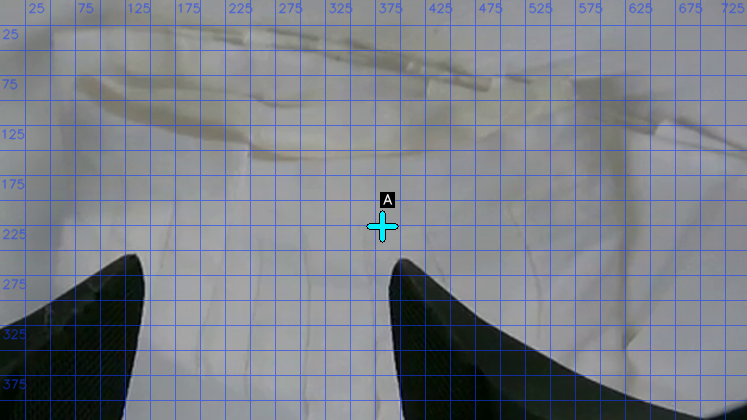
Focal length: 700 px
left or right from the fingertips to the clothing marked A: Right.
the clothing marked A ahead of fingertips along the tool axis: 0.128 metres.
